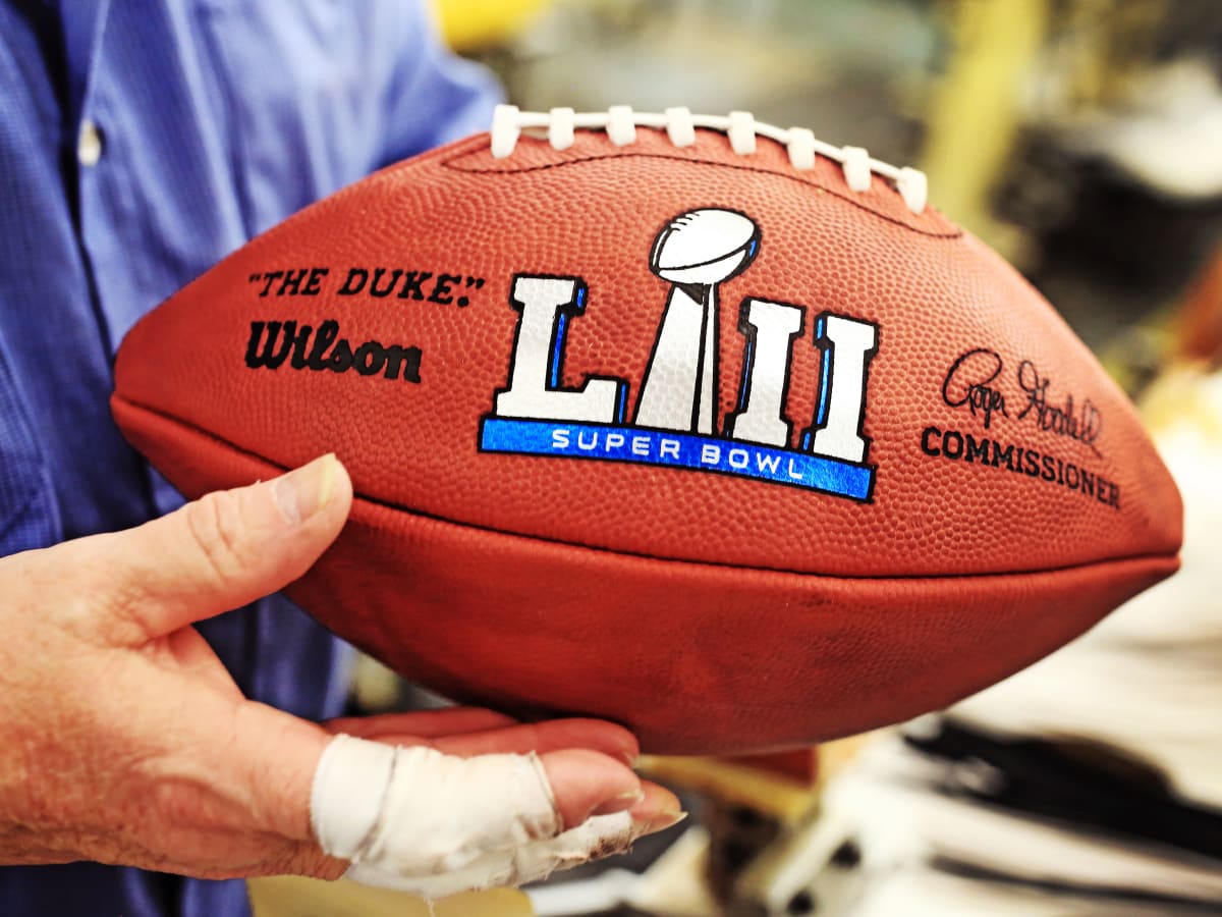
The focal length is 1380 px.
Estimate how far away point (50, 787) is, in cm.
32.2
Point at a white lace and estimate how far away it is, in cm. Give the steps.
Location: (683, 135)
Opposite edges: (496, 112), (922, 171)
Apparent span = √((922 − 496)² + (171 − 112)²) = 430 px
Actual span ≈ 11.9 cm
Distance from the camera = focal length × actual span ÷ apparent span = 1380 × 11.9 ÷ 430 = 38.2 cm
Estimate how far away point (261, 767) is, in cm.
31.9
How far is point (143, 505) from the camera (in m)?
0.429
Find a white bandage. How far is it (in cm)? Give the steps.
Location: (447, 818)
Opposite edges: (311, 801), (628, 843)
Apparent span = √((628 − 311)² + (843 − 801)²) = 320 px
Actual span ≈ 7.6 cm
Distance from the camera = focal length × actual span ÷ apparent span = 1380 × 7.6 ÷ 320 = 32.8 cm
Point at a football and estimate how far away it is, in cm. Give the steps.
Location: (662, 429)
Opposite edges: (134, 334), (1175, 518)
Apparent span = √((1175 − 134)² + (518 − 334)²) = 1057 px
Actual span ≈ 26.7 cm
Distance from the camera = focal length × actual span ÷ apparent span = 1380 × 26.7 ÷ 1057 = 34.9 cm
